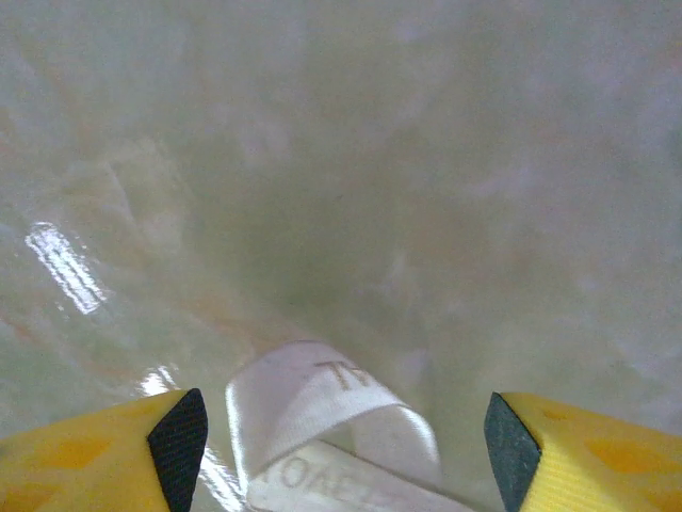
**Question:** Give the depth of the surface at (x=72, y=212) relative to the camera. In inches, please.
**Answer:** roughly 4.2 inches

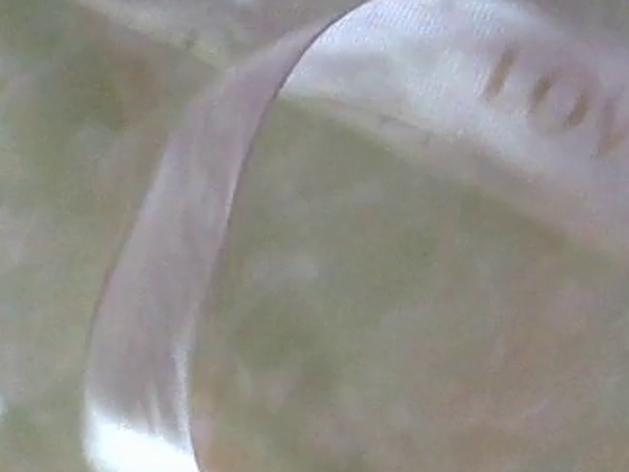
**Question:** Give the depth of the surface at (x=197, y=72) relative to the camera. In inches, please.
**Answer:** roughly 5.1 inches

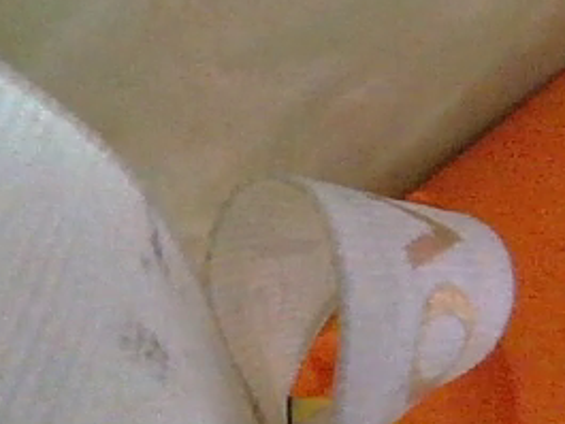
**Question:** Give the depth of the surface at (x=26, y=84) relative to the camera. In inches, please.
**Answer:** roughly 2.9 inches

